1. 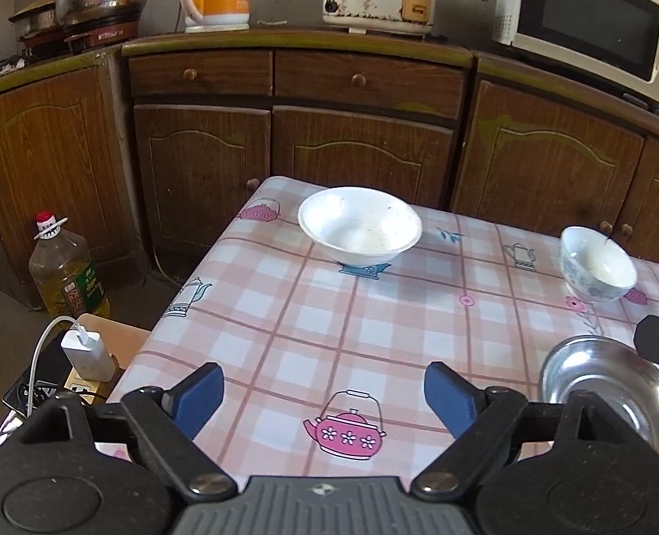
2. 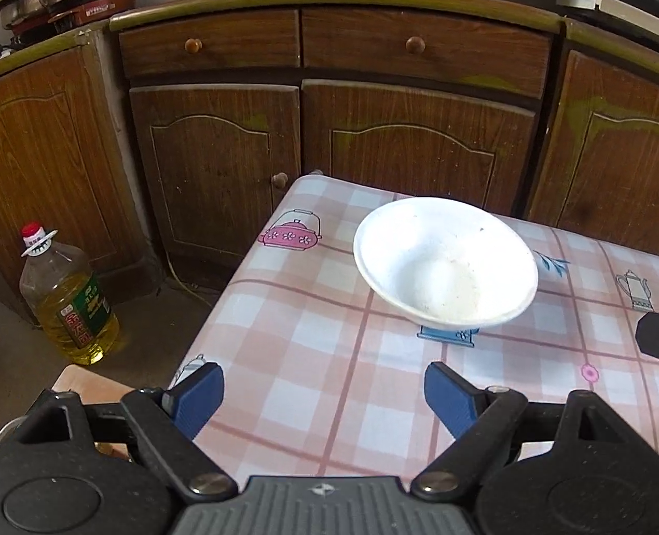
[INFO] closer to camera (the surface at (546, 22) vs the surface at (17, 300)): the surface at (546, 22)
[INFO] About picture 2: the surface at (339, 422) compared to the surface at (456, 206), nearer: the surface at (339, 422)
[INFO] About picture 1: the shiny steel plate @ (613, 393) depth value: 32.6 cm
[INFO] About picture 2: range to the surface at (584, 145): 48.6 cm
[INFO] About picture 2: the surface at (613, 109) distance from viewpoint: 42.9 cm
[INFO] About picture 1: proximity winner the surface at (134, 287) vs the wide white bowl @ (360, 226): the wide white bowl @ (360, 226)
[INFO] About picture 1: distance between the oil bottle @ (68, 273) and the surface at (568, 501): 98.0 cm
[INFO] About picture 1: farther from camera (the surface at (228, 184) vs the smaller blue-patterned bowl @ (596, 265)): the surface at (228, 184)
